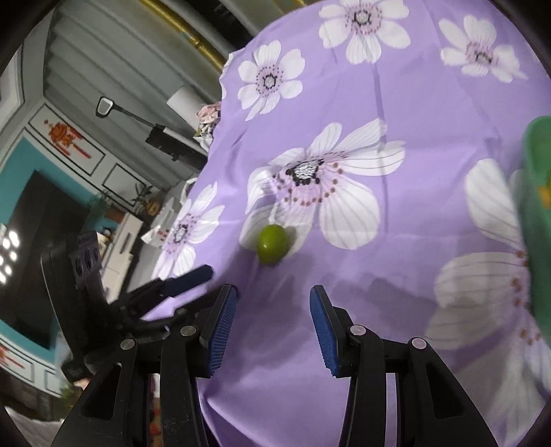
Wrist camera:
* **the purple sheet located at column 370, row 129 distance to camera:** 25.1 cm
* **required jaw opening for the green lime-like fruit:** 3.7 cm
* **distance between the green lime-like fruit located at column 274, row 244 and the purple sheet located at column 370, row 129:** 21.1 cm
